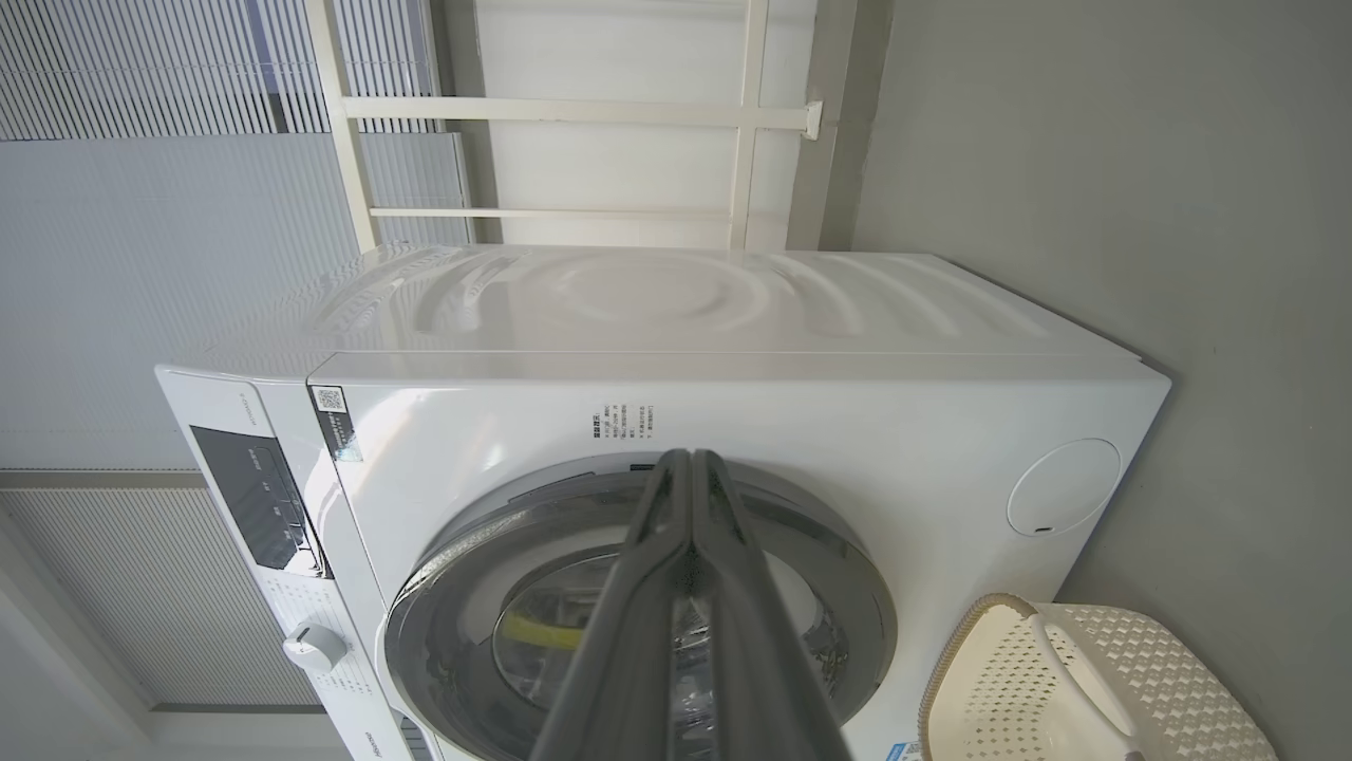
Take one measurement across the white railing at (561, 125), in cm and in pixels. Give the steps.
Real size ≈ 91.6 cm
Opposite edges: (330, 125), (819, 125)
Apparent size = 819 − 330 = 489 px
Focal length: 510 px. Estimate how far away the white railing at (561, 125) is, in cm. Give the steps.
Distance = focal length × real size / apparent size = 510 × 91.6 / 489 = 95.5 cm
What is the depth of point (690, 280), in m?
0.578
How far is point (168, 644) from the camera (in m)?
1.554
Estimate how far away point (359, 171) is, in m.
0.943
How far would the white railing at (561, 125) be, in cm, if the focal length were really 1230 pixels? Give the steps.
Distance = focal length × real size / apparent size = 1230 × 91.6 / 489 = 230.4 cm
